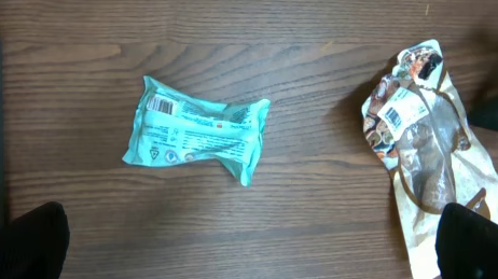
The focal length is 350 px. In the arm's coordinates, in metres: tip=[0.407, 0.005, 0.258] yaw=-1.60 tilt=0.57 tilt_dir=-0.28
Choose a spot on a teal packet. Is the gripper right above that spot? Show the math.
Teal packet: pixel (189, 129)
Spot straight below the gripper: (205, 159)
Gap right in the image ≈ -0.016 m
Gap up in the image ≈ 0.027 m
Image right, in the arm's axes = (cos(yaw), sin(yaw)) = (cos(-1.60), sin(-1.60)) = (-0.029, -1.000)
Image up, in the arm's axes = (-sin(yaw), cos(yaw)) = (1.000, -0.029)
Move = gap right * image right + gap up * image up = -0.016 * (-0.029, -1.000) + 0.027 * (1.000, -0.029) = (0.027, 0.015) m
Target = tip + move = (0.407, 0.005) + (0.027, 0.015) = (0.434, 0.020) m
Distance to move = sqrt(0.027^2 + 0.015^2) = 0.031 m
Lined up (within 0.02 m)? 0.031 >= 0.02, so no
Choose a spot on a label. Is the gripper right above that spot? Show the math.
Label: pixel (404, 109)
Spot straight below the gripper: (205, 159)
Gap right in the image ≈ 0.203 m
Gap up in the image ≈ 0.051 m
Image right, in the arm's axes = (cos(yaw), sin(yaw)) = (cos(-1.60), sin(-1.60)) = (-0.029, -1.000)
Image up, in the arm's axes = (-sin(yaw), cos(yaw)) = (1.000, -0.029)
Move = gap right * image right + gap up * image up = 0.203 * (-0.029, -1.000) + 0.051 * (1.000, -0.029) = (0.045, -0.204) m
Target = tip + move = (0.407, 0.005) + (0.045, -0.204) = (0.452, -0.199) m
Distance to move = sqrt(0.045^2 + (-0.204)^2) = 0.209 m
Lined up (within 0.02 m)? 0.209 >= 0.02, so no
